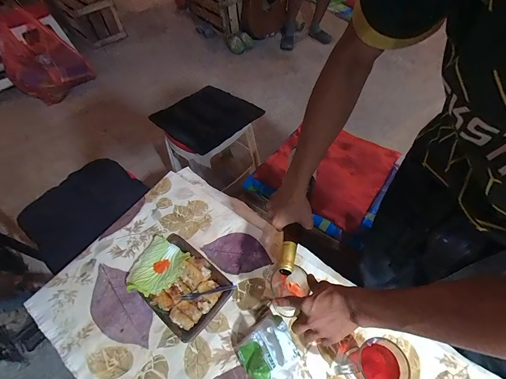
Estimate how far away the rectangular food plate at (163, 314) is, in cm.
62.6
